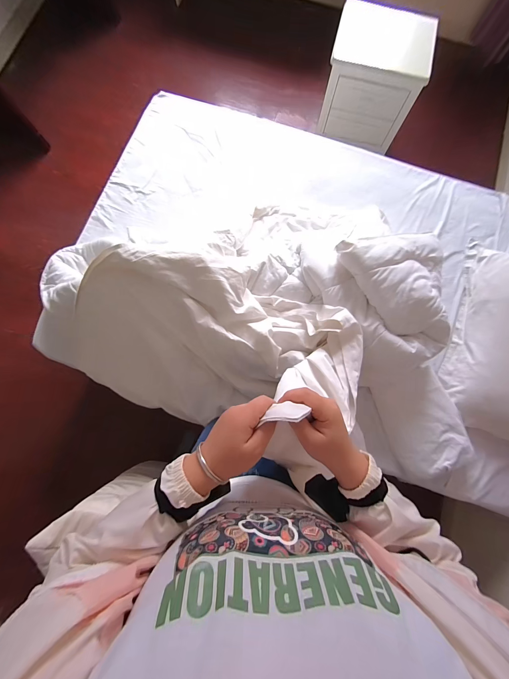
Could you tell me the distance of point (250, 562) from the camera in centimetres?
22.3

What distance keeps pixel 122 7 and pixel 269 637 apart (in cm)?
249.8

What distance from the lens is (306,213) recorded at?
1.02m

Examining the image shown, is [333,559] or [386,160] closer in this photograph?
[333,559]

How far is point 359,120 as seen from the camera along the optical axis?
132.0 cm

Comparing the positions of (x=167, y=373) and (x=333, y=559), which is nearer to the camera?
(x=333, y=559)

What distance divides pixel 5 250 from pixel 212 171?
3.891 feet

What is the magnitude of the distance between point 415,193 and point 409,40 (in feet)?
2.32

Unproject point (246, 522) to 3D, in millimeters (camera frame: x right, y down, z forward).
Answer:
(-8, 191, 266)

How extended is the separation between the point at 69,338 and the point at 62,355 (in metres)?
0.10

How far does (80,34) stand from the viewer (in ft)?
4.37

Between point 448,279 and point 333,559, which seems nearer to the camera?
point 333,559

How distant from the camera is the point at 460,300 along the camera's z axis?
3.135 feet

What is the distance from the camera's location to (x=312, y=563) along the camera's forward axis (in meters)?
0.23

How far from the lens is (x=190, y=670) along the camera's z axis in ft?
0.52

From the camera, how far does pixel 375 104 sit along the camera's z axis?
4.067 ft

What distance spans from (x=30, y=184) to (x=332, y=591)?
2.04 m

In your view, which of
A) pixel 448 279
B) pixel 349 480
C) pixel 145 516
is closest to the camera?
pixel 145 516

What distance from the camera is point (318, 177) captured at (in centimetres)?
108.5

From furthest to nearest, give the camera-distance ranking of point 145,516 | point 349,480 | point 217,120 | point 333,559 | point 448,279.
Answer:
point 217,120 → point 448,279 → point 349,480 → point 145,516 → point 333,559

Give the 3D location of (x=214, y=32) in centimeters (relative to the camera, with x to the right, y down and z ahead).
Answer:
(-24.9, -194.7, 161.0)

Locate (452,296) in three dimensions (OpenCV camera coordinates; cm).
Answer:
(77.1, -16.8, 96.9)

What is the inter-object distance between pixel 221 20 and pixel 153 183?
57.54 inches
